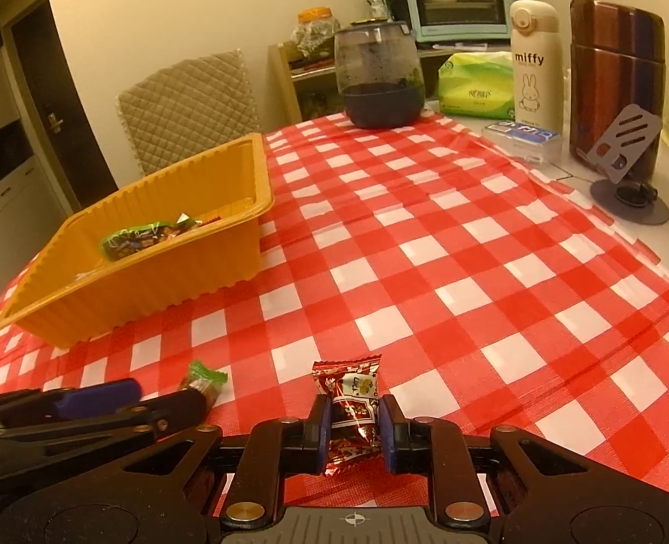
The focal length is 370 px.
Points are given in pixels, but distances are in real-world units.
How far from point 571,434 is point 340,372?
0.118 m

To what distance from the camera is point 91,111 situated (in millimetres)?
1153

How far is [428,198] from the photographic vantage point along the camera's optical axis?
0.334 meters

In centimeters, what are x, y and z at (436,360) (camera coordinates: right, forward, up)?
(5.7, 19.8, -4.9)

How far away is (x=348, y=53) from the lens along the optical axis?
47.7 cm

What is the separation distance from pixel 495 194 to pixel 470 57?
335 millimetres

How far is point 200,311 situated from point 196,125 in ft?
3.405

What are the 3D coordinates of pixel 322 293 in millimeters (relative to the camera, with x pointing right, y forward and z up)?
(-9, 263, -15)

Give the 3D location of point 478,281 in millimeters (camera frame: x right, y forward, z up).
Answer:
(97, 239, -5)

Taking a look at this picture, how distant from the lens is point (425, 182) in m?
0.358

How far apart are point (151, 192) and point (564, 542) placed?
0.464 meters

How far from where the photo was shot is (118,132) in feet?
4.050

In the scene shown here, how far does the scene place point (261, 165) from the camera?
0.308m

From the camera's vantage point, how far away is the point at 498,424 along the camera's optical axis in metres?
0.157

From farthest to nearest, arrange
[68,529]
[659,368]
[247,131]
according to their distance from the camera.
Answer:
[247,131] > [659,368] > [68,529]

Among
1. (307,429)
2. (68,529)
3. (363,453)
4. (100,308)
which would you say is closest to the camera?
(68,529)

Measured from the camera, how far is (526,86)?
15.42 inches

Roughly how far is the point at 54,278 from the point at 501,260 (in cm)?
43.3

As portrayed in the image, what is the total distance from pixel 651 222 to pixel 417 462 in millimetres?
332

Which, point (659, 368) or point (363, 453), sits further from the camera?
point (659, 368)

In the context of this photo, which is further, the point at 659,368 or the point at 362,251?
the point at 362,251

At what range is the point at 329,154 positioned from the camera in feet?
1.557
